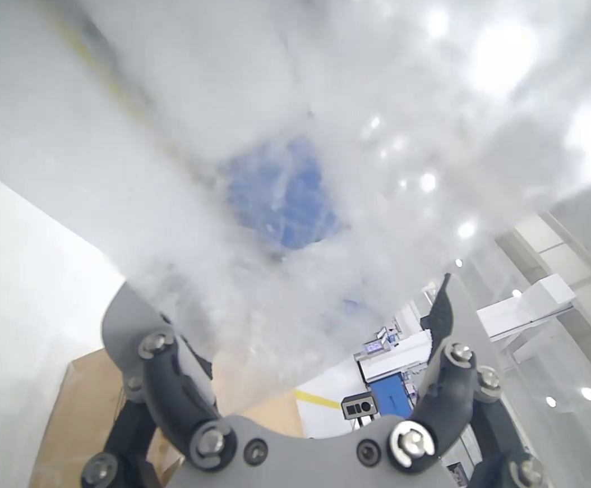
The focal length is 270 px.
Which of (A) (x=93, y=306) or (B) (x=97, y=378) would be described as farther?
(A) (x=93, y=306)

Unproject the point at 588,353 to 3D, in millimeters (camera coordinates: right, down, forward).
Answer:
(7554, 2795, 5757)

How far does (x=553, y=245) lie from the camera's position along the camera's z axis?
6647mm

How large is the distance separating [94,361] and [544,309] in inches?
356.70

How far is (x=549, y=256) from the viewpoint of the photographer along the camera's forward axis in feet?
21.683

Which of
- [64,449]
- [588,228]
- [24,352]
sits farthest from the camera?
[588,228]

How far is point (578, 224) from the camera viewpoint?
6.179 meters

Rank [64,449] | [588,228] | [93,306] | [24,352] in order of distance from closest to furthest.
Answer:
[64,449], [24,352], [93,306], [588,228]

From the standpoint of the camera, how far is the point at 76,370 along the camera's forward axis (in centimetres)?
29.7

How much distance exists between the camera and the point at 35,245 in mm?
336

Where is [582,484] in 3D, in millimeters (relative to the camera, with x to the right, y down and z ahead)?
(7515, 6289, 5163)

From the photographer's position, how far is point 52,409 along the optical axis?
0.275m

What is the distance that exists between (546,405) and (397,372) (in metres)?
4.766

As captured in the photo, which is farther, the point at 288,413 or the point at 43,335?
the point at 288,413

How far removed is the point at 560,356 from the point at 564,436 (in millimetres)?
2438

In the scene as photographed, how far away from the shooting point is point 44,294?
322 millimetres

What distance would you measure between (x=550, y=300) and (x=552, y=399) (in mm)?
3734

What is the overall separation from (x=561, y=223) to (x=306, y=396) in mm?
8360

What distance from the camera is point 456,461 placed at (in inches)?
276.30

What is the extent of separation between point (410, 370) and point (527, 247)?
490.9 cm

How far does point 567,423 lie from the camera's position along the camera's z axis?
250.75 inches

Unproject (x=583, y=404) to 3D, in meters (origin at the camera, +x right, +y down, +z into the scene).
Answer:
(7.929, 4.401, 5.958)

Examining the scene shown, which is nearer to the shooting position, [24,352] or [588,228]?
[24,352]
